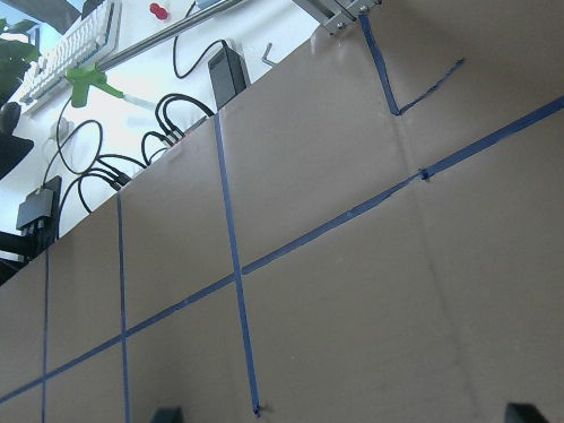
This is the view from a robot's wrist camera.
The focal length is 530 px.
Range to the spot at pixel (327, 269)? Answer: 529 mm.
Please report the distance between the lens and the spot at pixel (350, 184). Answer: 535 mm.
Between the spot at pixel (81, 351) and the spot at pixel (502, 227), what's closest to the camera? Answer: The spot at pixel (502, 227).
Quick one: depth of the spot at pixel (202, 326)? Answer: 638 mm.
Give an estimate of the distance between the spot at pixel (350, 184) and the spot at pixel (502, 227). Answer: 164 mm.
